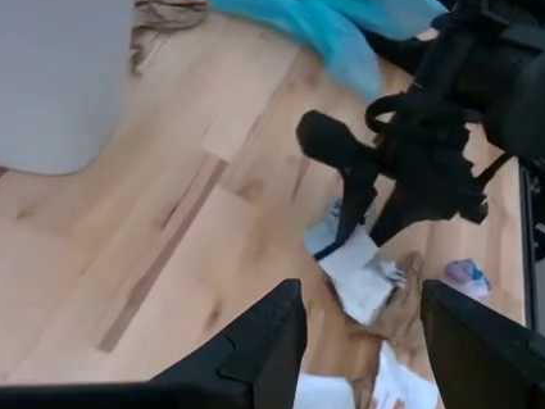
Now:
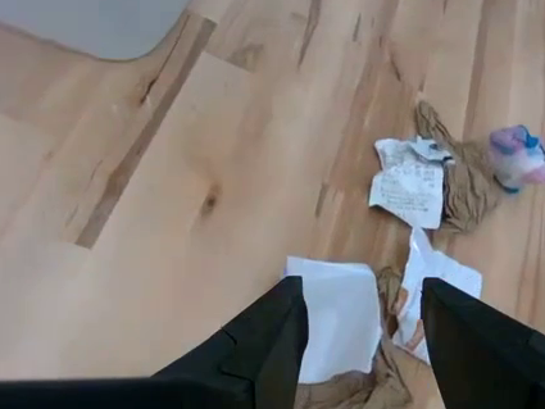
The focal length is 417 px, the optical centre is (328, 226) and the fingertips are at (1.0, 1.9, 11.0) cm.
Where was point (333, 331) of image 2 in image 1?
out of view
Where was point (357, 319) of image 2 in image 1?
out of view
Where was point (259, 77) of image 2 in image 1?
[260, 208]
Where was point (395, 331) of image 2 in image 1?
out of view
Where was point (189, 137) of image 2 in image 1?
[200, 257]
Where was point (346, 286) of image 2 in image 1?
[325, 399]
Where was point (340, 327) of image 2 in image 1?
out of view
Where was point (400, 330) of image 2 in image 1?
out of view
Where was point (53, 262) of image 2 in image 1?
[77, 364]
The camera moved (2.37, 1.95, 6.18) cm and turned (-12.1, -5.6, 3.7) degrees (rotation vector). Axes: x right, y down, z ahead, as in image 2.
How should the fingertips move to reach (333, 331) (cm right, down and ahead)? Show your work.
In image 1: out of view, so can't triangulate
Estimated depth ≈ 23.4 cm
Right of the camera = (x - centre x) * depth / focal length = (333 - 328) * 23.4 / 417 = 0.3 cm
Down from the camera = (y - centre y) * depth / focal length = (331 - 226) * 23.4 / 417 = 5.9 cm
From the fingertips = (right, down, depth) - fingertips = (0.3, 5.9, 23.4) - (1.0, 1.9, 11.0) = (-0.7, 4.0, 12.4) cm
Between the fingers? no
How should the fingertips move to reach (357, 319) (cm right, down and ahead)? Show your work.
In image 1: out of view, so can't triangulate
Estimated depth ≈ 22.4 cm
Right of the camera = (x - centre x) * depth / focal length = (357 - 328) * 22.4 / 417 = 1.6 cm
Down from the camera = (y - centre y) * depth / focal length = (319 - 226) * 22.4 / 417 = 5.0 cm
From the fingertips = (right, down, depth) - fingertips = (1.6, 5.0, 22.4) - (1.0, 1.9, 11.0) = (0.6, 3.1, 11.4) cm
Between the fingers? no
